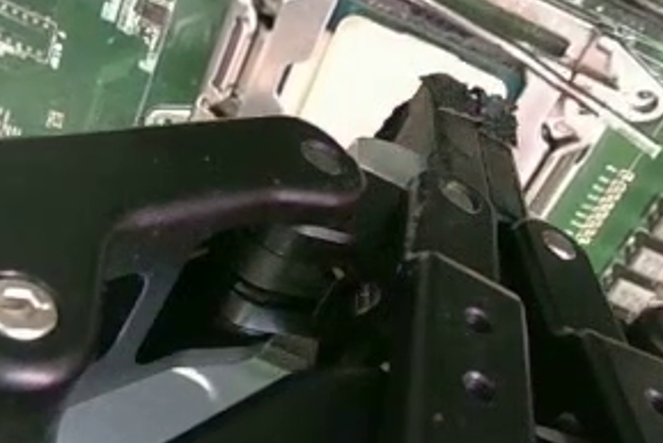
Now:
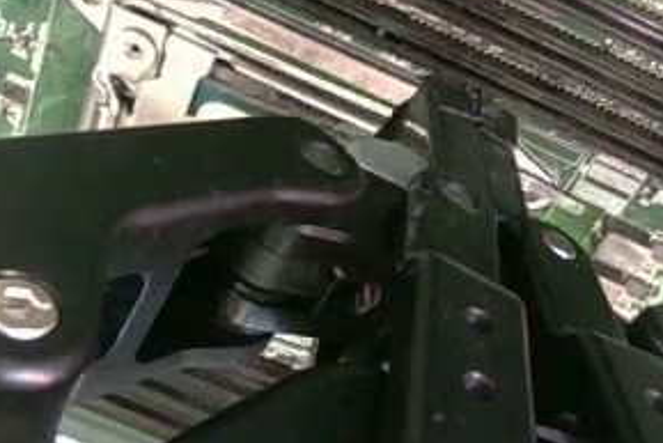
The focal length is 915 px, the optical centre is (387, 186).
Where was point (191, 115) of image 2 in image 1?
[329, 30]
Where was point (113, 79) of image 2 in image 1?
out of view
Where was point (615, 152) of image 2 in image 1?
out of view
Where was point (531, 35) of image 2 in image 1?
out of view
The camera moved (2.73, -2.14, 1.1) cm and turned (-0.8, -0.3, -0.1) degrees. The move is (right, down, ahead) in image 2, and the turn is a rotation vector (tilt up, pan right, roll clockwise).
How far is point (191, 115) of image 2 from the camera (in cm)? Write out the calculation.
Match in image 1: (329, 30)
Lens distortion: small
With the camera's turn undone = (329, 30) rotated by (0.8, 0.3, 0.1) degrees = (334, 17)
Disparity in x = 334 − 191 = 143 px
Pixels from centre = 334 − 387 = -53 px
Depth = (focal length × move right − pixels from centre × move ahead) / disparity = (915 × 2.73 − (-53) × 1.1) / 143 = (2497.95 − (-58.3)) / 143 = 2556.25 / 143 = 17.9 cm
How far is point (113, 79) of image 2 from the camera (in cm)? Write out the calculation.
Match in image 1: out of view, so can't triangulate
Depth by eye ≈ 17.9 cm
